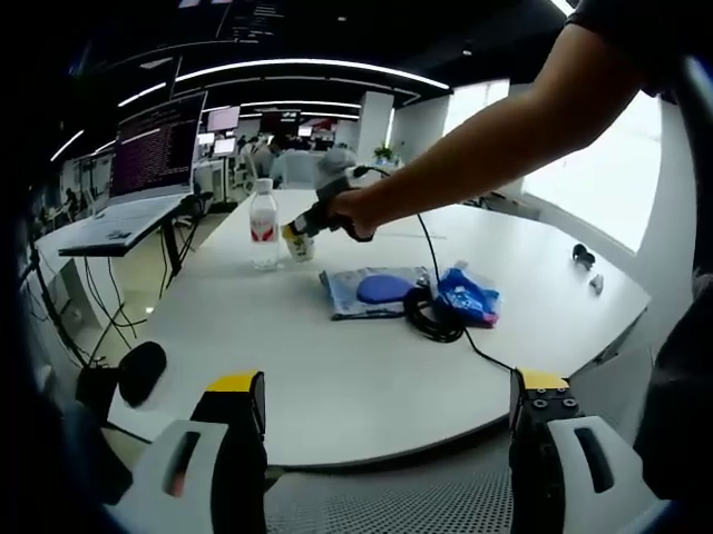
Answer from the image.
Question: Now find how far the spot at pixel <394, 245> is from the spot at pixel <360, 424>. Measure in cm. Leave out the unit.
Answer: 48.8

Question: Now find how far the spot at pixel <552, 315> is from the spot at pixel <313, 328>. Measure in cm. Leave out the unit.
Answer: 51.6

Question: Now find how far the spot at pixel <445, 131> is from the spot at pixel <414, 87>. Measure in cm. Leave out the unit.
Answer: 155.2

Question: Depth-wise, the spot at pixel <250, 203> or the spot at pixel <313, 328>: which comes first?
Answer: spot at pixel <313, 328>

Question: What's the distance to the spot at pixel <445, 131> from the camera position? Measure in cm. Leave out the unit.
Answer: 405.7

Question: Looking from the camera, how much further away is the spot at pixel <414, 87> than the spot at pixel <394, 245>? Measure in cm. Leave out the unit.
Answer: 355.3

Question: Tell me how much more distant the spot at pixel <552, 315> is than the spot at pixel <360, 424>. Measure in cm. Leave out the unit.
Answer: 23.1

